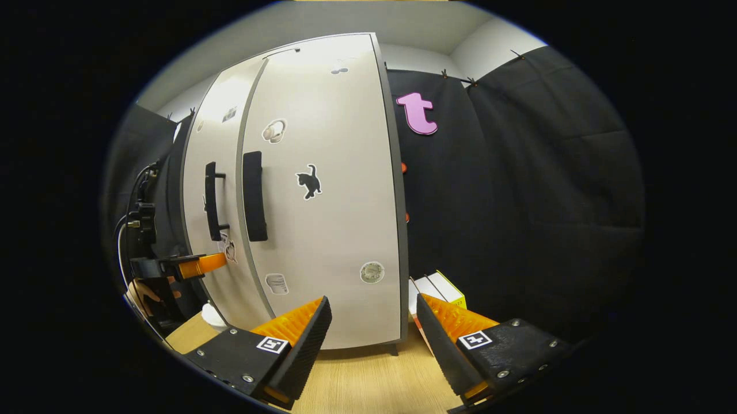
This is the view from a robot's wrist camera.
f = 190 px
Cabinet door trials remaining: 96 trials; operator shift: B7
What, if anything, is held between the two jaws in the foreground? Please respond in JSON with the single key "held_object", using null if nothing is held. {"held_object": null}
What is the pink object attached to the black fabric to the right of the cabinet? It is a decoration in the shape of a lowercase letter "t".
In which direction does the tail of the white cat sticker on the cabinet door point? The cat sticker is black rather than white, and its tail points upward.
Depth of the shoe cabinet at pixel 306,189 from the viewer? 0.277 meters
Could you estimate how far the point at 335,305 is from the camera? 0.311 meters
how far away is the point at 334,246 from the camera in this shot 0.298 meters
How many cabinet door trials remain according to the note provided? According to the note, 96 trials remain.
